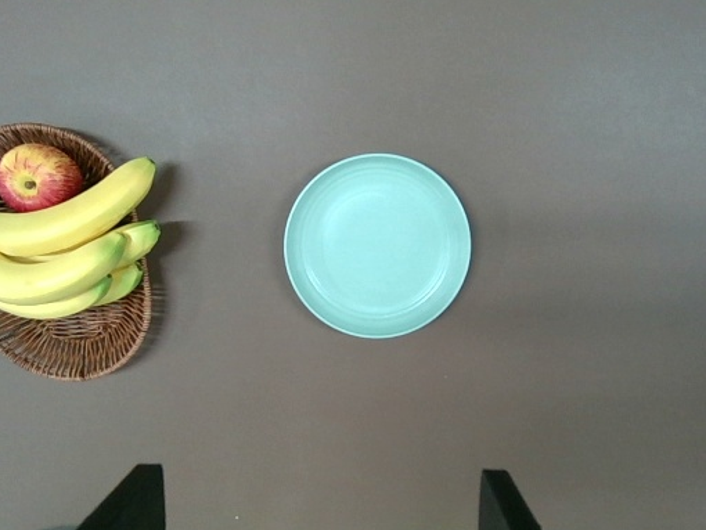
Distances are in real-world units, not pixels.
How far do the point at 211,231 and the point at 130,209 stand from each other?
9.1 cm

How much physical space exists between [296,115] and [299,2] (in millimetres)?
110

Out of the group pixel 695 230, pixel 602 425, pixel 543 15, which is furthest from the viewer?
pixel 602 425

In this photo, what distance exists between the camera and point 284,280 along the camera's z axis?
0.610 m

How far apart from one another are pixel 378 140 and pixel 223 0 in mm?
209

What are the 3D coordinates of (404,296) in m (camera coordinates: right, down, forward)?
(0.058, 0.036, 0.602)

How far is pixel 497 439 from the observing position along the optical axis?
0.641 meters

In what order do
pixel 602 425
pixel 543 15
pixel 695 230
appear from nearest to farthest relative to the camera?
pixel 543 15 < pixel 695 230 < pixel 602 425

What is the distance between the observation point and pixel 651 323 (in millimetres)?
607

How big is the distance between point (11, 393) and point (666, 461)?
808 millimetres

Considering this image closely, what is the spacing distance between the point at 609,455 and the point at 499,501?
2.009ft

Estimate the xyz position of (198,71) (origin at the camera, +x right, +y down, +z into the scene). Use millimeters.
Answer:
(-160, -201, 569)

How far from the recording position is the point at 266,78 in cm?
56.9

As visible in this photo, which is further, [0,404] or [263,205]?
[0,404]

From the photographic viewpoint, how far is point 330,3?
0.553 m

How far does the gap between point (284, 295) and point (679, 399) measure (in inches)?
19.06

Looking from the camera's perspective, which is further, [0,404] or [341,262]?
[0,404]

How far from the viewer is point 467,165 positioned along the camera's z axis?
1.903ft

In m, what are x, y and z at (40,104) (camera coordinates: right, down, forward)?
(-0.331, -0.170, 0.578)

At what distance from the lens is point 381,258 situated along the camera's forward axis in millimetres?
597

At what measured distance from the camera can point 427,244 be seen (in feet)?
1.940

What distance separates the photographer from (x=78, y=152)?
0.561 metres

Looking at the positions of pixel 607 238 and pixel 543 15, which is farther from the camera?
pixel 607 238
